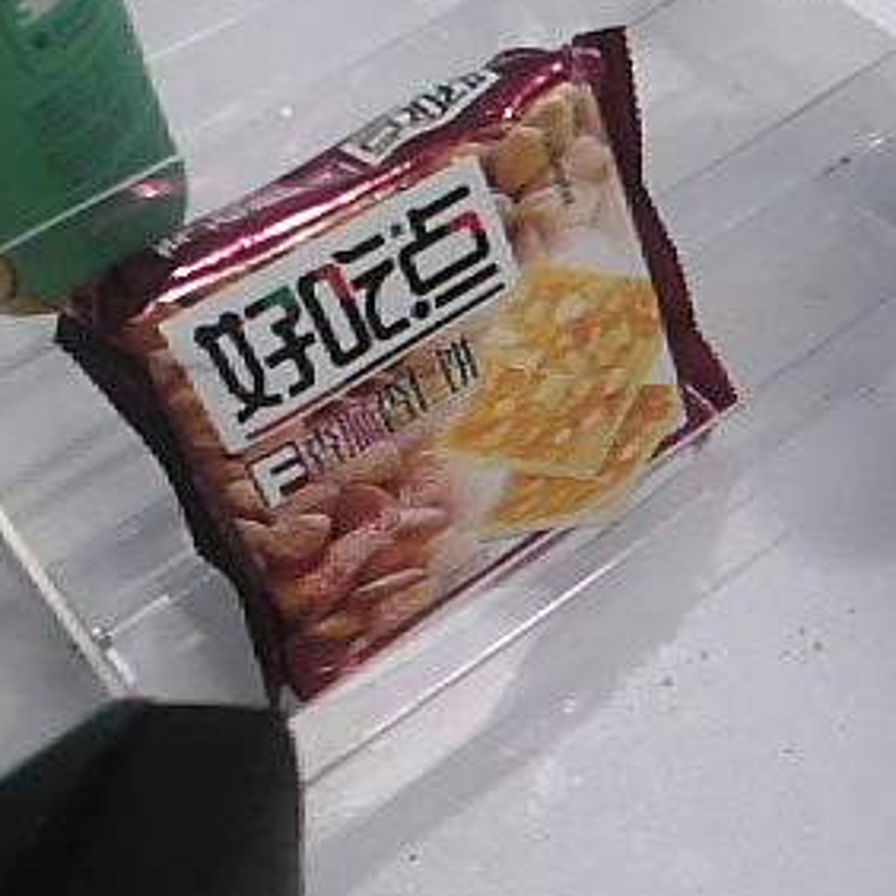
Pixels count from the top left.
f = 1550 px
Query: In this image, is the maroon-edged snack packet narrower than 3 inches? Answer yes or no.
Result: no
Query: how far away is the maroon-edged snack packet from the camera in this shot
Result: approximately 14.1 inches
